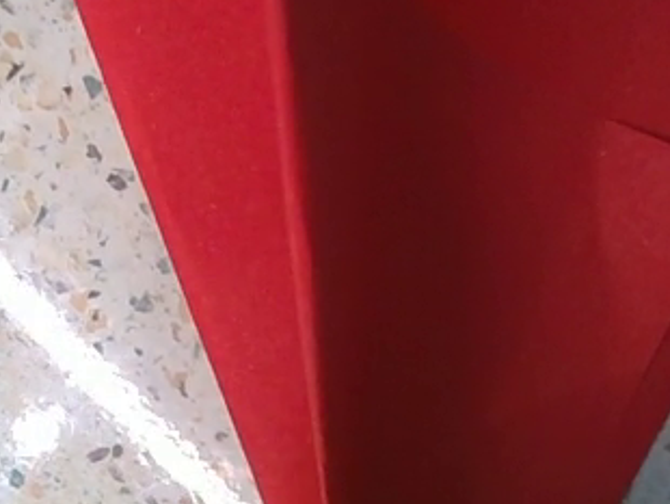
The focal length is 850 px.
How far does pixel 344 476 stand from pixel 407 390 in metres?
0.013

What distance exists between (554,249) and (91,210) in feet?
0.191

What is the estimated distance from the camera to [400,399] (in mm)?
101

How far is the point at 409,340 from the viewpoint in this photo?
10.0 cm

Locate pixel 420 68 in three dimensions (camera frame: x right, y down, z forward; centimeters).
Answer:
(1.0, -2.1, 10.0)

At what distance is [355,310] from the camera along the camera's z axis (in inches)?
3.99

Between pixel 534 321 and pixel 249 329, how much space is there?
35 mm

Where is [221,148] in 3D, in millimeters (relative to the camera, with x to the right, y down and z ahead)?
(-14, -13, 107)

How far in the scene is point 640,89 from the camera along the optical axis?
0.096m

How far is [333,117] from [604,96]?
31mm

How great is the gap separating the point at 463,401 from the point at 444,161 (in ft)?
0.093

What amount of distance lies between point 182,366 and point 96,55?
1.63 inches

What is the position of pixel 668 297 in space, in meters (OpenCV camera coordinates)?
(0.038, 0.005, 0.096)

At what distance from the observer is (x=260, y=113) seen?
0.105 meters

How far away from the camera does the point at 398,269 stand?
10.0cm

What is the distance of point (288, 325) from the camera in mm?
105

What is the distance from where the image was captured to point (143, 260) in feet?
0.357

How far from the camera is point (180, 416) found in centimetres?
10.8
